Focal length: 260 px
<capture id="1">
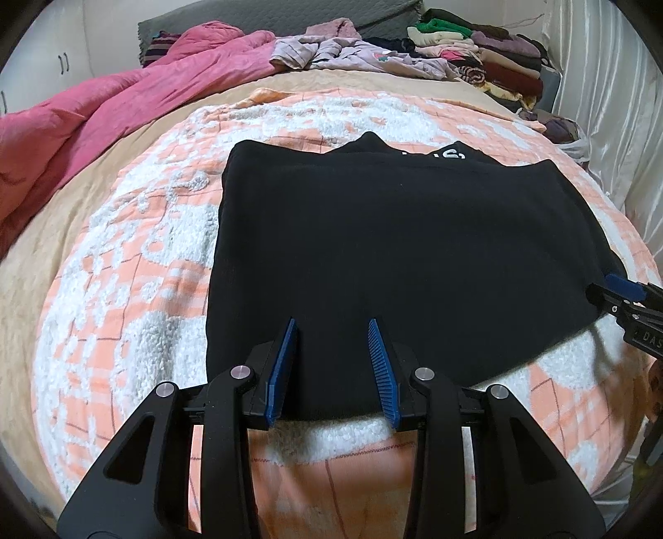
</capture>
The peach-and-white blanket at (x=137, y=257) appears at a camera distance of 17.2cm.
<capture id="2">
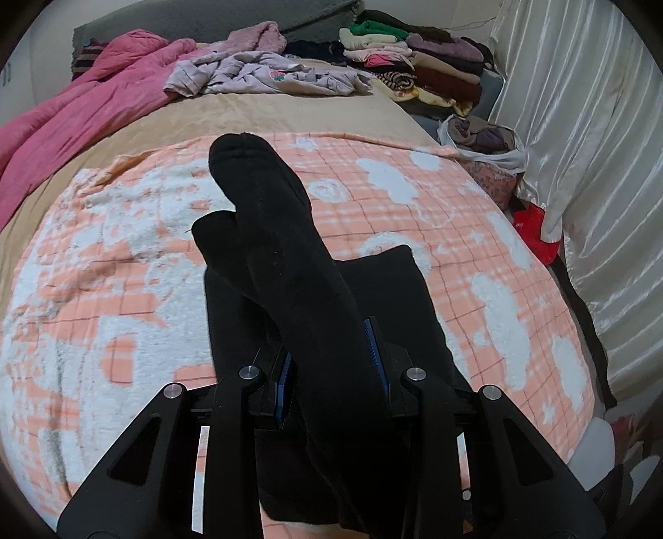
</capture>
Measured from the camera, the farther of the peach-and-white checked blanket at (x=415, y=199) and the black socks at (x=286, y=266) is the peach-and-white checked blanket.
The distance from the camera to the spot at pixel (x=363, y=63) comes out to 113.9cm.
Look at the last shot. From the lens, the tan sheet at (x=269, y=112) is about 55.5cm away.
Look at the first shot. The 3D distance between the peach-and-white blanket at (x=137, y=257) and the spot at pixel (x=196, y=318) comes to 9.1cm.
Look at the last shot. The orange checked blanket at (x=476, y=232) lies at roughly 39.3cm from the camera.
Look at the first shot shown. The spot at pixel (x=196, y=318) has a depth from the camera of 14.8cm.
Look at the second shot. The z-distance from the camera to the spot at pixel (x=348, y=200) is 37.5cm.
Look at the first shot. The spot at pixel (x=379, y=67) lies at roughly 67.2cm from the camera.
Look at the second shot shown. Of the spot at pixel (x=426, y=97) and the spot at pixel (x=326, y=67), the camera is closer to the spot at pixel (x=326, y=67).
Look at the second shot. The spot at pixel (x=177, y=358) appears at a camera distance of 20.0cm.
